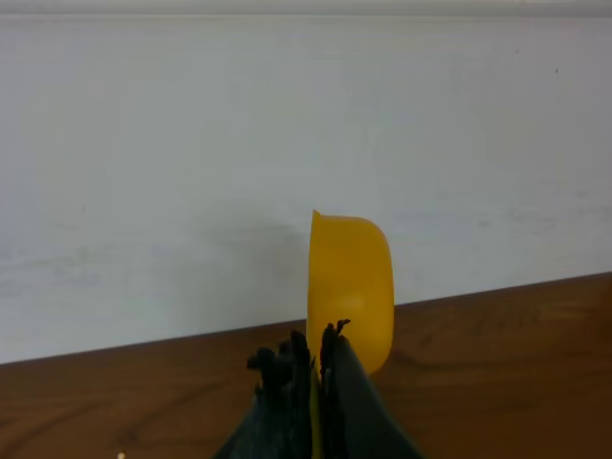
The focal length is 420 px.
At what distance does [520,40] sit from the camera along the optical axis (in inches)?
13.72

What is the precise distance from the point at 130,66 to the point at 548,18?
337 mm

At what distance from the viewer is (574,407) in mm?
459

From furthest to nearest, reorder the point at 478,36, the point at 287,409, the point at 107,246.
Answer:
the point at 107,246 > the point at 478,36 > the point at 287,409

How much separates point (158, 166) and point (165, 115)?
4.6 centimetres

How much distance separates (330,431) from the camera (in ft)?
0.204

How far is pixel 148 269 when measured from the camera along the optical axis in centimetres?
41.3

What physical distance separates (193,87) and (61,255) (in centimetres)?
20.3

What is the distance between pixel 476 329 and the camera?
53.3 centimetres

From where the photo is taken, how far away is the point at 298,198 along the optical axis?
401mm

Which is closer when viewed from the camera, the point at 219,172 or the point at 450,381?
the point at 219,172

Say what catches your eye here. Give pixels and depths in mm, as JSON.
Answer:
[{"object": "yellow scoop", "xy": [351, 287], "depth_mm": 121}]

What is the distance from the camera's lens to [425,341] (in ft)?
1.686

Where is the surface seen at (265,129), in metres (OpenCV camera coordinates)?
(-0.033, -0.084, 0.346)

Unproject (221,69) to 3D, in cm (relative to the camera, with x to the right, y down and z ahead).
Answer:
(-6.3, -11.9, 30.7)

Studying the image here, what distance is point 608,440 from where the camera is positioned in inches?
17.09

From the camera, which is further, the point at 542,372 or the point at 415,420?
the point at 542,372

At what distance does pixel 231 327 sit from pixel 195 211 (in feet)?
0.599
